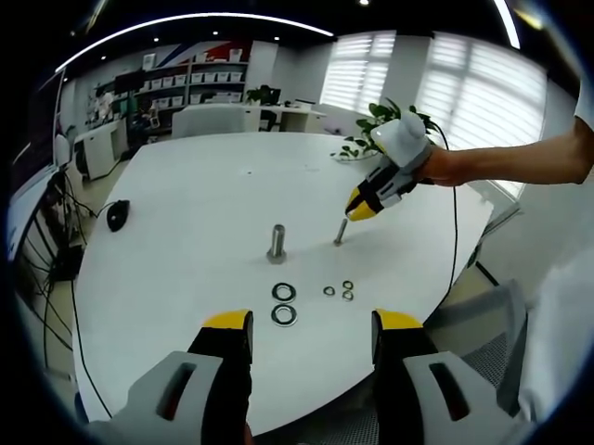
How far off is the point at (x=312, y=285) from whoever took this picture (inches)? 12.1in
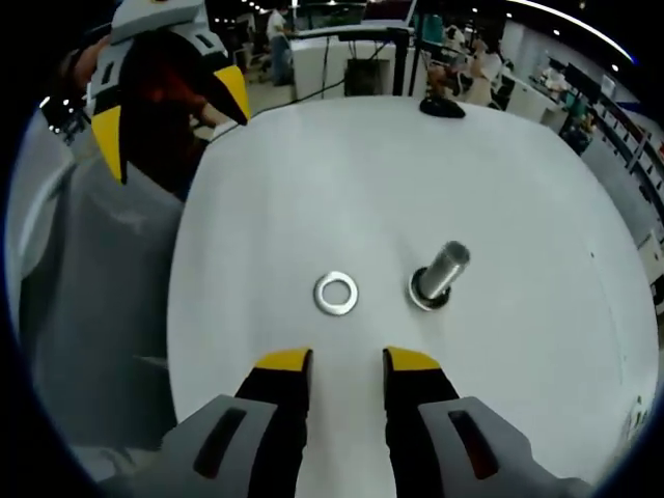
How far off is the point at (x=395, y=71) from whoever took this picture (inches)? 21.2in
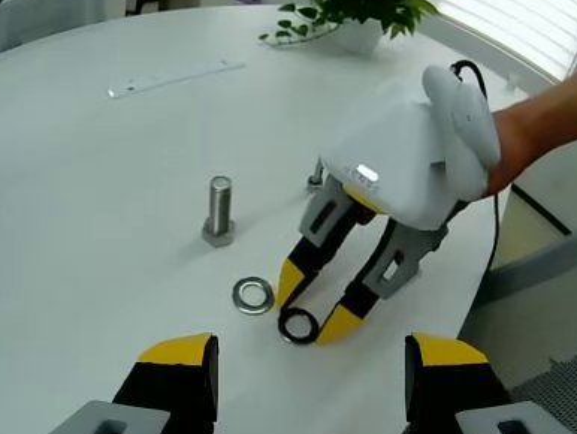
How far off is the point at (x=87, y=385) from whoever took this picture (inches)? 7.0in
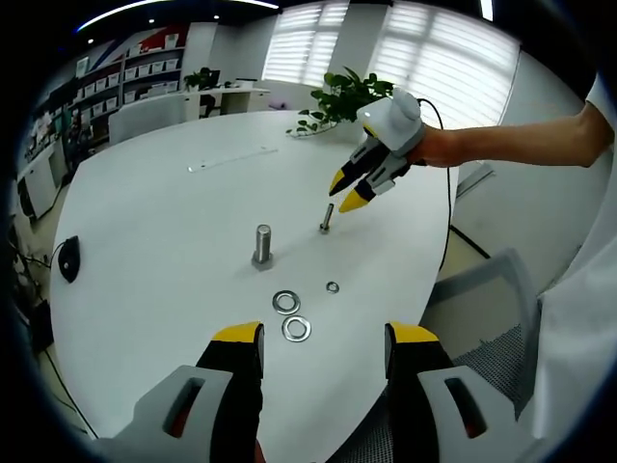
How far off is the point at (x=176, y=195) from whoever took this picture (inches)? 14.1in
